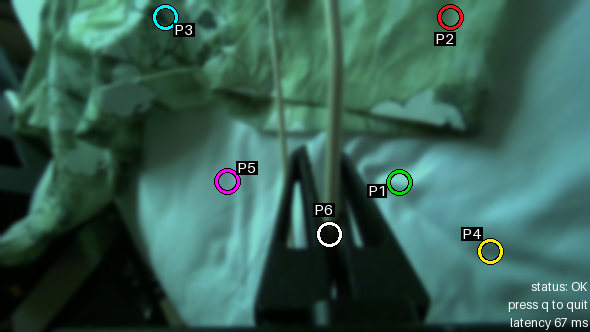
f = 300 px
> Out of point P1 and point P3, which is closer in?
Point P1
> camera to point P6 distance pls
9.2 centimeters
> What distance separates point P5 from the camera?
23.5 centimeters
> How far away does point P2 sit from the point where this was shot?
14.0 centimeters
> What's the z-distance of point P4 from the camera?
14.0 centimeters
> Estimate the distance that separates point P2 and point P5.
18.0 centimeters
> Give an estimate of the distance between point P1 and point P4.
5.3 centimeters
